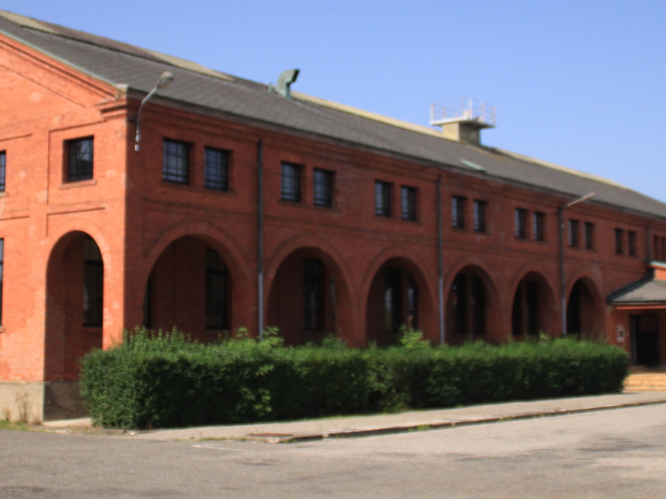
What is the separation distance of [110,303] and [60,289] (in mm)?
2097

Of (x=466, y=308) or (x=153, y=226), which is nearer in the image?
(x=153, y=226)

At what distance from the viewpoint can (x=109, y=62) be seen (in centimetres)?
2701

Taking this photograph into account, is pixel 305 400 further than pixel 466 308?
No

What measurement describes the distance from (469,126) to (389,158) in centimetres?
1968

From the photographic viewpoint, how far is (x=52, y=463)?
1446cm

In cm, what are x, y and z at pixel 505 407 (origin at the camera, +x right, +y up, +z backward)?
(463, -424, -2835)

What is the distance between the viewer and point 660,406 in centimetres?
3155

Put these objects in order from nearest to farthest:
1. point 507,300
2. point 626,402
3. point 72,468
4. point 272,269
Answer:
1. point 72,468
2. point 272,269
3. point 626,402
4. point 507,300

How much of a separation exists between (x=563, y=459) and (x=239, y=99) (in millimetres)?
16446

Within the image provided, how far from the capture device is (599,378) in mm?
36274

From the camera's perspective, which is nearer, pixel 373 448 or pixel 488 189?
pixel 373 448

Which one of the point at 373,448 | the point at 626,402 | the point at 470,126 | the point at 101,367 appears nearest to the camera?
the point at 373,448

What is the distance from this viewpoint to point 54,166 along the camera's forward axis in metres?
24.2

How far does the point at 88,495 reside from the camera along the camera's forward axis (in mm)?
11585

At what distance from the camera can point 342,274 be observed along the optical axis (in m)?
29.5

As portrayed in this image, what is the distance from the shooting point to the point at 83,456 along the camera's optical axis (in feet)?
51.3

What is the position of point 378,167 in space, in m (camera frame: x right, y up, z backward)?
(1.38, 2.51, -31.33)

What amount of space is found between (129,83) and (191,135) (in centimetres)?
195

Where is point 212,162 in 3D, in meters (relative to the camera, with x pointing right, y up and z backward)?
(-3.03, 2.19, -25.61)

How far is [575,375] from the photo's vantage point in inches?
1372

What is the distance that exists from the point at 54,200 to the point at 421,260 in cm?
1307

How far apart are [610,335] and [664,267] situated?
581 cm
